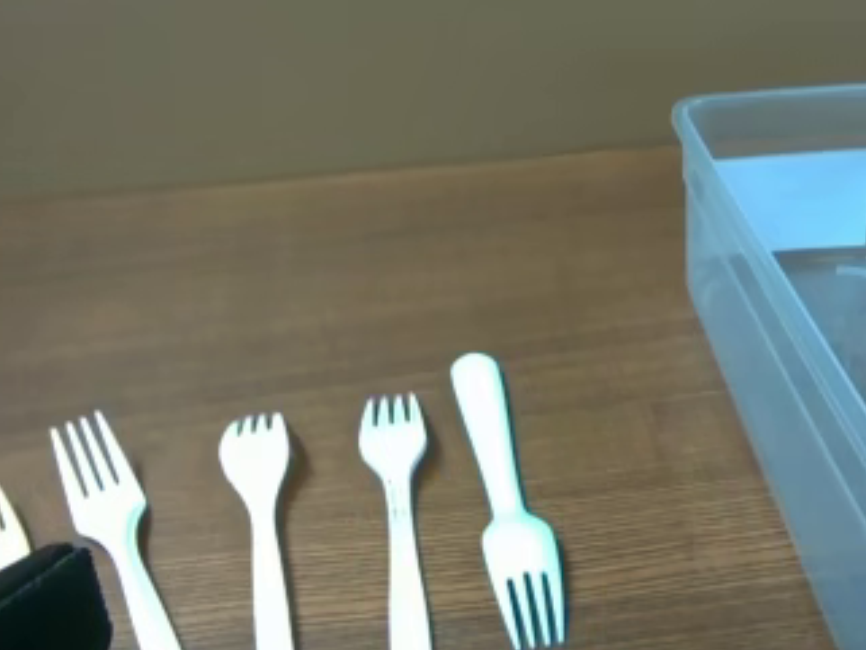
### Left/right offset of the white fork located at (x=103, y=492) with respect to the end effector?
171 mm to the left

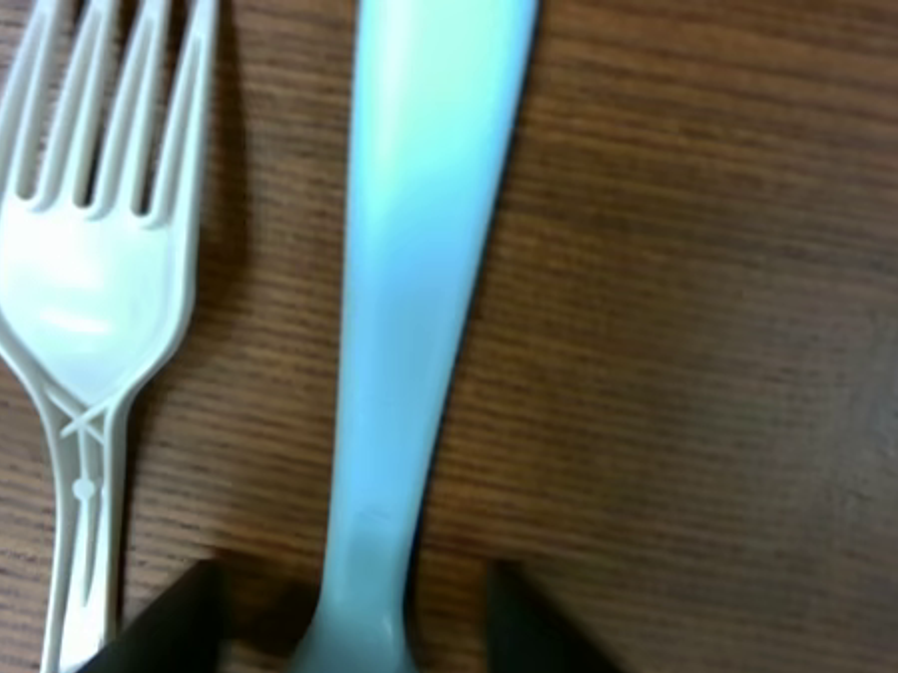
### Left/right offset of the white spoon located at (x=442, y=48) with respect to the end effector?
11 mm to the right

